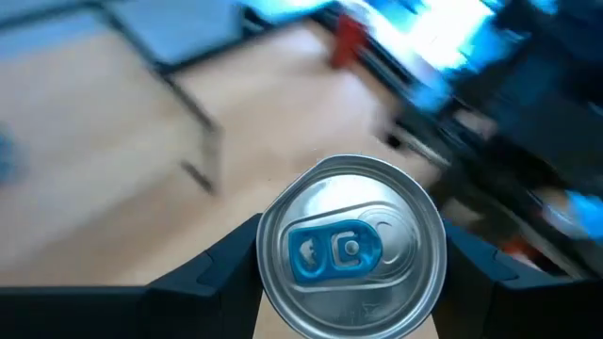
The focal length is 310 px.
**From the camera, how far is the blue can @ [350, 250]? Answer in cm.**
8.1

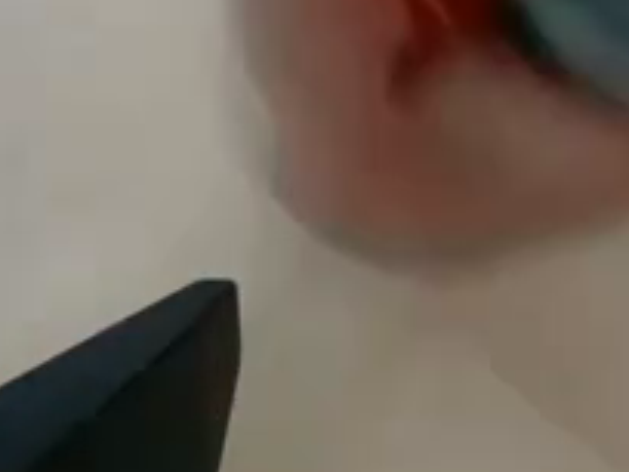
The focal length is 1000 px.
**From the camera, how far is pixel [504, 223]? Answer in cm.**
16.1

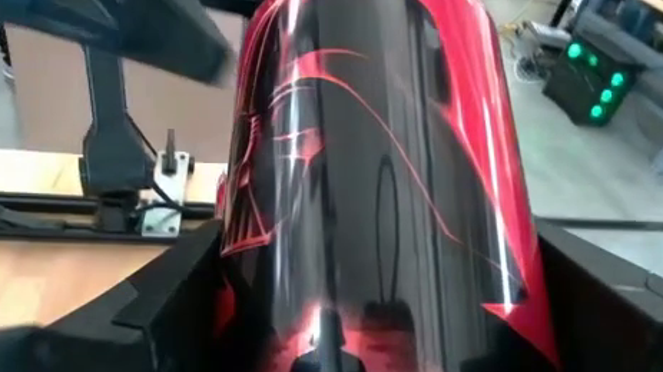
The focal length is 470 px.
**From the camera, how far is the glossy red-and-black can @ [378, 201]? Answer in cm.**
8.4

